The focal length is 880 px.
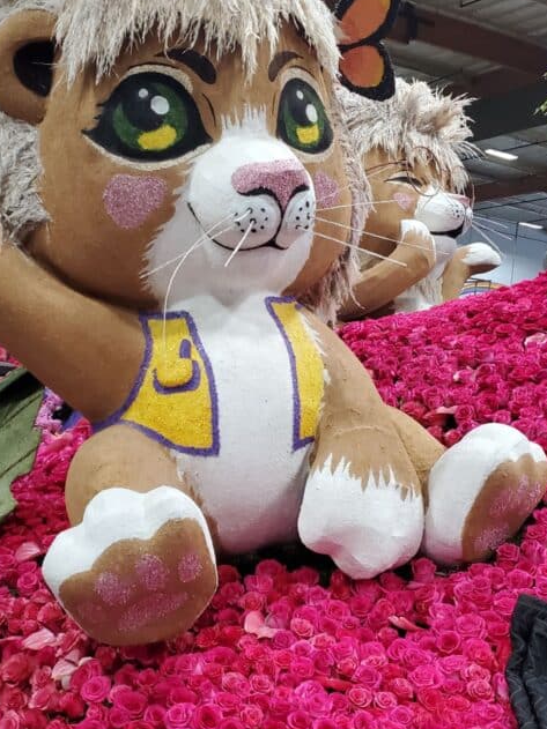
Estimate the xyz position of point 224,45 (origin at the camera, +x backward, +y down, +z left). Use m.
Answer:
(-0.95, -0.35, 0.05)

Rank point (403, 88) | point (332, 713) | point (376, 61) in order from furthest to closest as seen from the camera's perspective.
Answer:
point (403, 88) → point (376, 61) → point (332, 713)

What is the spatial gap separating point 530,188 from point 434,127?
757cm

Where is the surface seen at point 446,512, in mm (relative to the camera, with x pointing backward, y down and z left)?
(-1006, 164, -192)

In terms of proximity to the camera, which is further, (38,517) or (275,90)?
(38,517)

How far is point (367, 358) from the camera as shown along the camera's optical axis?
5.58 feet

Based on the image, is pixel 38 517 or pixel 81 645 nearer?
pixel 81 645

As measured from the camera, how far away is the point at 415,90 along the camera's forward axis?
88.8 inches

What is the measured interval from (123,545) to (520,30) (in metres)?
6.10

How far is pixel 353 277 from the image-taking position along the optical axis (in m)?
1.25

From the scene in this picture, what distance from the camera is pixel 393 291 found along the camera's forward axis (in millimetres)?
2216

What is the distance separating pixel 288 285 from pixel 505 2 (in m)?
5.21

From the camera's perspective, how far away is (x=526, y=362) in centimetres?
143

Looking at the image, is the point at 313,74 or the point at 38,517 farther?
the point at 38,517

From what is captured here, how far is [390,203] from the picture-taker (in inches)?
83.7

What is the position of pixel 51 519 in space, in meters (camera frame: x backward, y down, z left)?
(-1.30, 0.23, 0.33)

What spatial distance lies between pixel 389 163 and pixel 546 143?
21.9 feet

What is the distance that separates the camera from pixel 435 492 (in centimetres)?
102

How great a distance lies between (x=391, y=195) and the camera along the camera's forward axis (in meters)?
2.13

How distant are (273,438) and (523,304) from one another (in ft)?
2.82

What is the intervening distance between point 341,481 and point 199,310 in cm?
25

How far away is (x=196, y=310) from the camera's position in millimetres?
1013

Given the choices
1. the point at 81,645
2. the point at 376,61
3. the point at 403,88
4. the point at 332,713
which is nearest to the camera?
the point at 332,713
